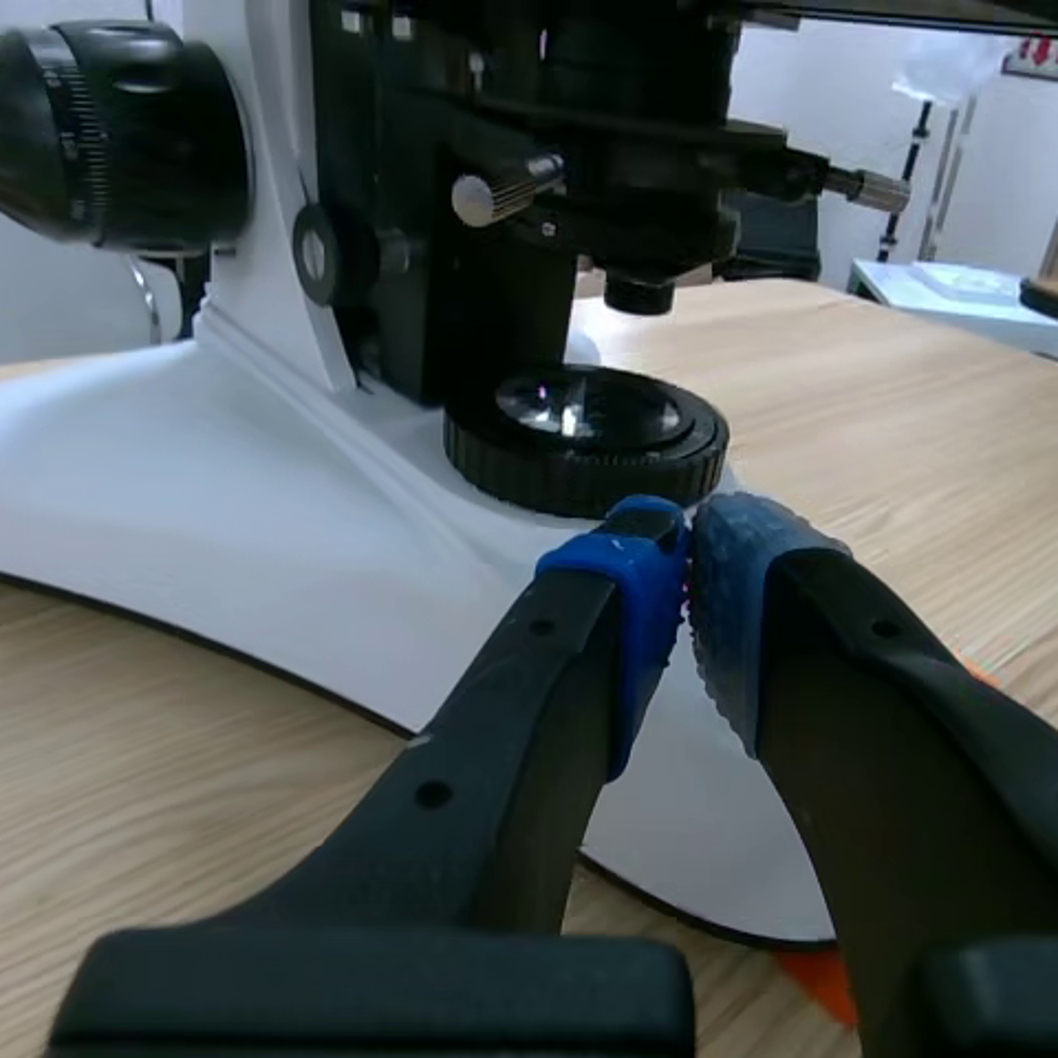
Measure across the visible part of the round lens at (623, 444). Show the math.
Actual size ≈ 6.1 cm
Edges: (445, 427), (725, 455)
Size in the image = √((725 − 445)² + (455 − 427)²) = 281 px
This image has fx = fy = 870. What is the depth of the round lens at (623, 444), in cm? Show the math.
Distance = focal length × actual size ÷ size in the image = 870 × 6.1 ÷ 281 = 18.9 cm
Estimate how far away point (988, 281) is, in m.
2.059
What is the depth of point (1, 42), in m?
0.198
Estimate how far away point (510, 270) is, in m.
0.210
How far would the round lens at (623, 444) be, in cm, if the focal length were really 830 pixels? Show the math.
Distance = focal length × actual size ÷ size in the image = 830 × 6.1 ÷ 281 = 18.0 cm
